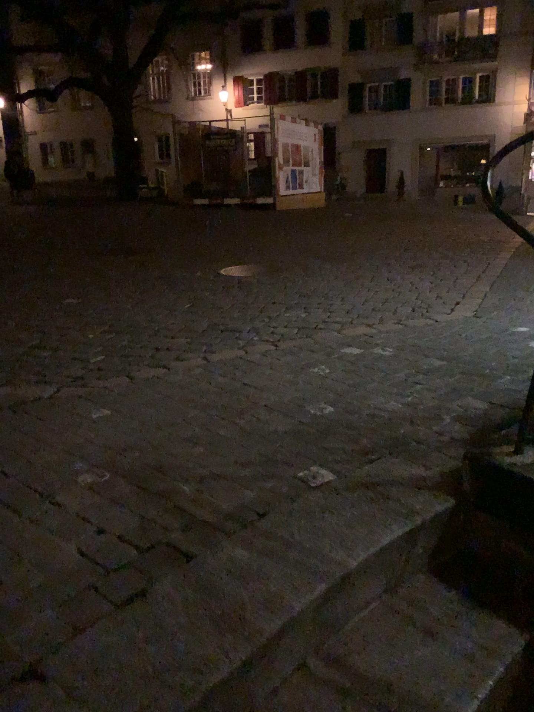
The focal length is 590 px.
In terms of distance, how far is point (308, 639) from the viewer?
1.33 meters

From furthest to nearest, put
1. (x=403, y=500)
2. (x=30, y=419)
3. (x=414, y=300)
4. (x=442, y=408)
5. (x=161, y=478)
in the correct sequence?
1. (x=414, y=300)
2. (x=30, y=419)
3. (x=442, y=408)
4. (x=161, y=478)
5. (x=403, y=500)

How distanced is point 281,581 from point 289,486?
1.41 ft

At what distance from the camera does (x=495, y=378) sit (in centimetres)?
249

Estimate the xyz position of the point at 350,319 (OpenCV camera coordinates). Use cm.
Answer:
(53, -18, 370)

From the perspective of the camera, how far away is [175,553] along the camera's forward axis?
145 centimetres

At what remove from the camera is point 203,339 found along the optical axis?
3.47 metres

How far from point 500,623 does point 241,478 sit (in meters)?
0.80

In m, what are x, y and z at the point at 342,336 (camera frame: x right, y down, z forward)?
(0.43, -0.07, 3.35)

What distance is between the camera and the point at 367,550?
57.4 inches

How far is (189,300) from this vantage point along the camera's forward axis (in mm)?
4512

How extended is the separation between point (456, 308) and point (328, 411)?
1815 mm

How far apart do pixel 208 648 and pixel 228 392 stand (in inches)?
58.2

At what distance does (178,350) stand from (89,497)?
1.61 m

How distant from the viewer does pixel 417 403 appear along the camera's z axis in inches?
91.3

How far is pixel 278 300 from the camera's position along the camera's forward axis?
14.3ft

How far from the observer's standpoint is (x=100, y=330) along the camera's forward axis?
3787 mm

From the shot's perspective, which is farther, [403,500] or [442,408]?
[442,408]

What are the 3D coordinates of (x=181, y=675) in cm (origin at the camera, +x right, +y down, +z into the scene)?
(-16, 61, 110)

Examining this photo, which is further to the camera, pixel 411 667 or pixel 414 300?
pixel 414 300

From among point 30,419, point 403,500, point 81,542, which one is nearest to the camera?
point 81,542

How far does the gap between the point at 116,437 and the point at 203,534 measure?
2.49ft

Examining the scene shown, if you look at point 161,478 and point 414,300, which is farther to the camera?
point 414,300
